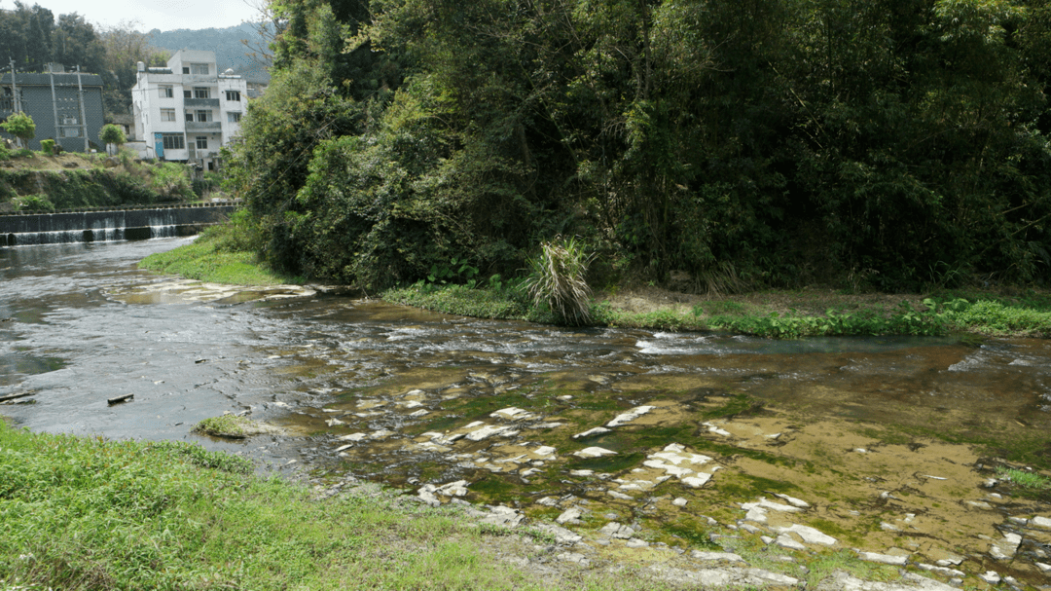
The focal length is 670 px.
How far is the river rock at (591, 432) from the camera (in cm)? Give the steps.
Edges: (572, 437), (609, 429)
True size ≈ 36.6 cm
Size in pixels = √((609 − 572)² + (437 − 429)²) = 38 px
Depth = focal length × true size / size in pixels = 670 × 36.6 / 38 = 645.3 cm
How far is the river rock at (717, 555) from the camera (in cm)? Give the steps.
Edges: (692, 554), (741, 557)
True size ≈ 30.0 cm
Size in pixels = √((741 − 692)² + (557 − 554)²) = 49 px
Depth = focal length × true size / size in pixels = 670 × 30.0 / 49 = 410.2 cm
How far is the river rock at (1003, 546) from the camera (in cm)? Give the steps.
Edges: (991, 544), (1020, 544)
True size ≈ 18.1 cm
Size in pixels = 1020 − 991 = 29 px
Depth = focal length × true size / size in pixels = 670 × 18.1 / 29 = 418.2 cm
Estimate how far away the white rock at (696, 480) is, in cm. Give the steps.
Edges: (682, 483), (711, 474)
True size ≈ 24.2 cm
Size in pixels = √((711 − 682)² + (483 − 474)²) = 30 px
Depth = focal length × true size / size in pixels = 670 × 24.2 / 30 = 540.5 cm
